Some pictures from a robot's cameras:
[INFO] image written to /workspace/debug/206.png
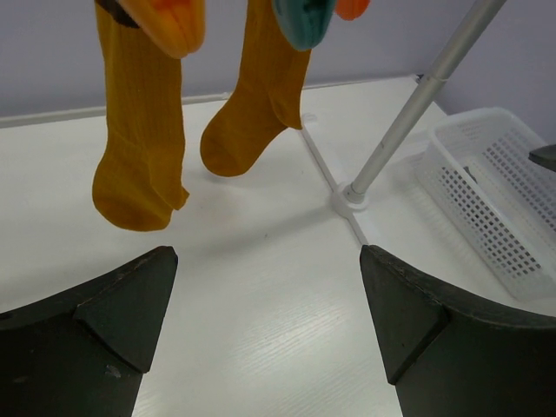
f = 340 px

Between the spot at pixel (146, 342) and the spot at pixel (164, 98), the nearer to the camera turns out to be the spot at pixel (146, 342).
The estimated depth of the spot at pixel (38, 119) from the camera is 488 mm.
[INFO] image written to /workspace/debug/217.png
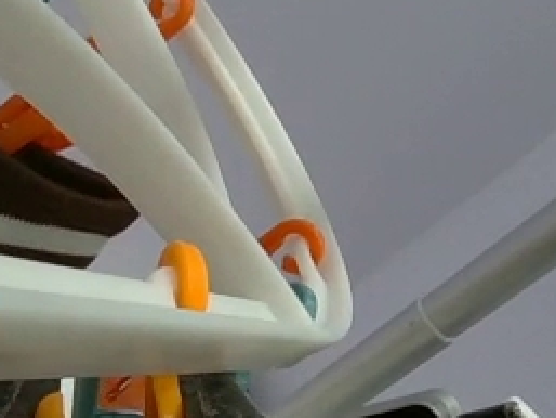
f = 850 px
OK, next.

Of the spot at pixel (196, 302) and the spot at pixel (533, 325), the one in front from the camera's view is the spot at pixel (196, 302).
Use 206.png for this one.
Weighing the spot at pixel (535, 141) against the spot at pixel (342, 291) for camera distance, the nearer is the spot at pixel (342, 291).
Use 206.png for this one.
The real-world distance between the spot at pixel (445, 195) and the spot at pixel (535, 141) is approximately 232 mm.
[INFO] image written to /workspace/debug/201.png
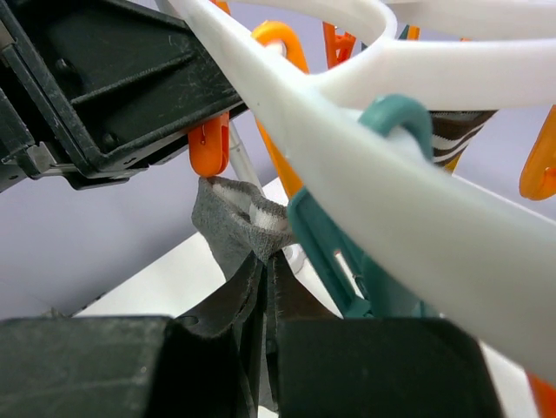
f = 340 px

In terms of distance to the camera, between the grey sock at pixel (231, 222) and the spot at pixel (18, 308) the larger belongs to the spot at pixel (18, 308).
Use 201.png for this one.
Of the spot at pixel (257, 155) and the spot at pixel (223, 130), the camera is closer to the spot at pixel (223, 130).
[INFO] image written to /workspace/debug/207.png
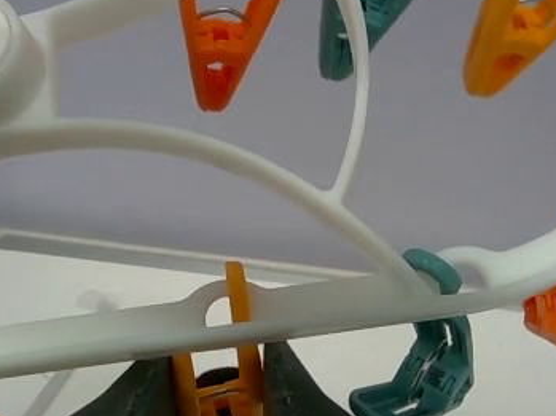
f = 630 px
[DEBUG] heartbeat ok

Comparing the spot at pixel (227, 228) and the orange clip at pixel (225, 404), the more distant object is the spot at pixel (227, 228).
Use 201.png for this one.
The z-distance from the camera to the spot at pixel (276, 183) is 714 mm.
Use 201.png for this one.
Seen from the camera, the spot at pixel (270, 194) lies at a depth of 694 mm.
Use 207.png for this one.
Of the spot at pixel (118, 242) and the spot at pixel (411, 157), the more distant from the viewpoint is the spot at pixel (118, 242).
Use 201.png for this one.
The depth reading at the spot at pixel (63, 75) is 121 mm.
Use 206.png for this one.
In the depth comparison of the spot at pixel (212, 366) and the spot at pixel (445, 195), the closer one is the spot at pixel (212, 366).
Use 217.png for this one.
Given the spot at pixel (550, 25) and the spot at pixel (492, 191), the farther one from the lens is the spot at pixel (492, 191).
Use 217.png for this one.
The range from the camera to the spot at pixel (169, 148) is 119 mm.
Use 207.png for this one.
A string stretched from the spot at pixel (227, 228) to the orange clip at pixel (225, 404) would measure 488 mm.
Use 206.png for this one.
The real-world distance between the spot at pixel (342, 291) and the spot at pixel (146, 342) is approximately 381 mm.
